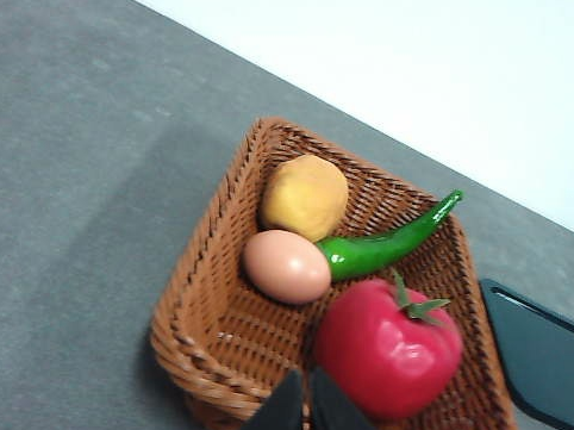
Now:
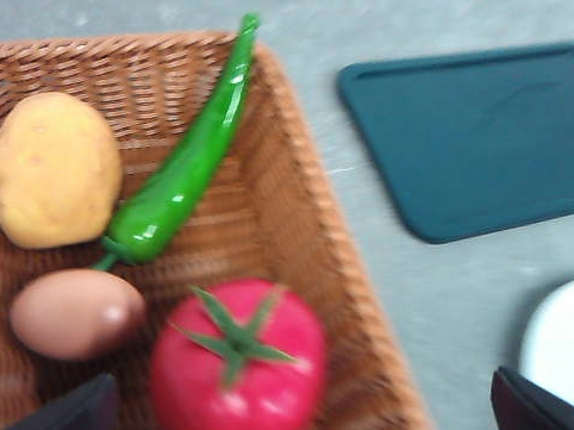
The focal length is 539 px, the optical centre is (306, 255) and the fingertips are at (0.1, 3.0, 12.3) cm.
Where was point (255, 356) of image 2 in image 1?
[421, 318]
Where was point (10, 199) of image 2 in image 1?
[289, 182]
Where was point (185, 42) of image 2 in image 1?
[407, 187]
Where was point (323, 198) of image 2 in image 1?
[476, 299]
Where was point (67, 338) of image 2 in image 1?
[276, 270]
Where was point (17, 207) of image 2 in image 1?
[291, 188]
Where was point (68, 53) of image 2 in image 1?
[340, 154]
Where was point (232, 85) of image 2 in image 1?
[431, 220]
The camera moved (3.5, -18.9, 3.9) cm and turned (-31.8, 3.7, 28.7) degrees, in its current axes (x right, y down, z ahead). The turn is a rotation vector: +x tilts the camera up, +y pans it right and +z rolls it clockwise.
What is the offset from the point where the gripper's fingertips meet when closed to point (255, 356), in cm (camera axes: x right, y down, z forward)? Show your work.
Match in image 1: (421, 318)
Lens distortion: small
With the camera's turn undone = (421, 318) rotated by (31.8, -3.7, -28.7) degrees = (334, -48)
Shift in y = -48 - 356 = -404 px
Pixels from centre = -48 - 255 = -303 px
Depth = (focal length * move down - pixels from centre * move ahead) / shift = (539 * (-18.9) - (-303) * 3.9) / (-404) = (-10187.1 - (-1181.7)) / (-404) = -9005.4 / (-404) = 22.3 cm
Right of the camera = (x - centre x) * depth / focal length = (255 - 306) * 22.3 / 539 = -2.1 cm
Down from the camera = (y - centre y) * depth / focal length = (356 - 255) * 22.3 / 539 = 4.2 cm
Offset = (right, down, depth) - fingertips = (-2.1, 4.2, 22.3) - (0.1, 3.0, 12.3) = (-2.2, 1.2, 10.0) cm
Would the fingertips close on that exact spot? no
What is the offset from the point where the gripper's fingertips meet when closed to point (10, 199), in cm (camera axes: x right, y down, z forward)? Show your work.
Match in image 1: (289, 182)
Lens distortion: small
With the camera's turn undone = (289, 182) rotated by (31.8, -3.7, -28.7) degrees = (114, -140)
Shift in y = -140 - 199 = -339 px
Pixels from centre = -140 - 255 = -395 px
Depth = (focal length * move down - pixels from centre * move ahead) / shift = (539 * (-18.9) - (-395) * 3.9) / (-339) = (-10187.1 - (-1540.5)) / (-339) = -8646.6 / (-339) = 25.5 cm
Right of the camera = (x - centre x) * depth / focal length = (10 - 306) * 25.5 / 539 = -14.0 cm
Down from the camera = (y - centre y) * depth / focal length = (199 - 255) * 25.5 / 539 = -2.6 cm
Offset = (right, down, depth) - fingertips = (-14.0, -2.6, 25.5) - (0.1, 3.0, 12.3) = (-14.1, -5.6, 13.2) cm
Would the fingertips close on that exact spot? no
